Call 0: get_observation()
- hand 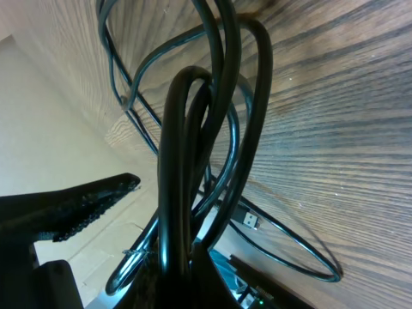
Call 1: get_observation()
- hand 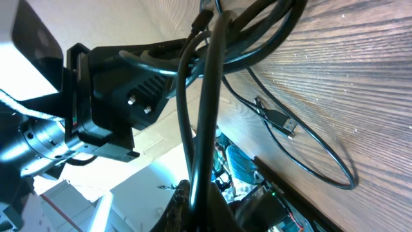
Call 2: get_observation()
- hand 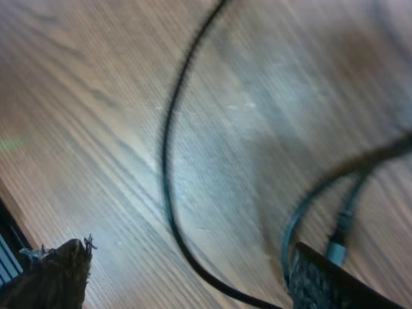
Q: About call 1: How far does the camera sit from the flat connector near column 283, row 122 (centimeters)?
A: The camera is 27.3 cm from the flat connector near column 283, row 122.
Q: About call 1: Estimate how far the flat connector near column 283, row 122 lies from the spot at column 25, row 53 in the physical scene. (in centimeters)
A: Close to 26.0 cm.
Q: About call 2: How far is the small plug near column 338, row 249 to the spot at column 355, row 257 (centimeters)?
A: It comes to 1.0 cm.
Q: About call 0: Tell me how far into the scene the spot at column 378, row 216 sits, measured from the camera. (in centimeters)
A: Roughly 14.1 cm from the viewpoint.
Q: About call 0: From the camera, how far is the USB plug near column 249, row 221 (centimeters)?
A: It's roughly 28.9 cm from the lens.
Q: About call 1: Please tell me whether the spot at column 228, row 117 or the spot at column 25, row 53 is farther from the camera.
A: Farther: the spot at column 228, row 117
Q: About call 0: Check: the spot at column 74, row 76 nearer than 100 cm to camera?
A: yep
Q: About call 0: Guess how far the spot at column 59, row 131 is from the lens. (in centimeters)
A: 83.1 cm from the camera.
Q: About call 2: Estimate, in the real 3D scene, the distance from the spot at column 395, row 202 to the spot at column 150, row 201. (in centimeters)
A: Best guess: 15.4 cm.
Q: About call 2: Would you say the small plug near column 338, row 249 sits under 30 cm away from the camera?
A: yep
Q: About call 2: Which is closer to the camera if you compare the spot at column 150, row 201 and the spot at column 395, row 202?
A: Looks like the spot at column 395, row 202.
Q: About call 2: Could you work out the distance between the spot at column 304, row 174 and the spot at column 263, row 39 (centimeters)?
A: About 7.8 cm, straight-line.
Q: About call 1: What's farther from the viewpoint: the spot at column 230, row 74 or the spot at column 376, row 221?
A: The spot at column 230, row 74 is deeper.
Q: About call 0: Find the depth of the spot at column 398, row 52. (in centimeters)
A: Depth: 8.1 cm.
